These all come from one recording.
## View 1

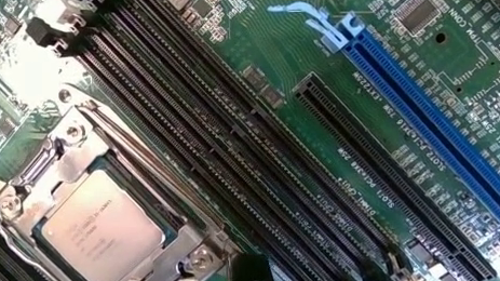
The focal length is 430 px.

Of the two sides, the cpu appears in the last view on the left.
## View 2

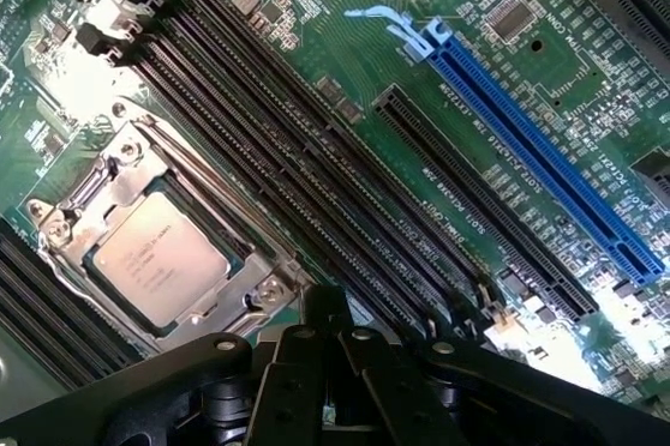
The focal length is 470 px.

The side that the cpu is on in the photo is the left.
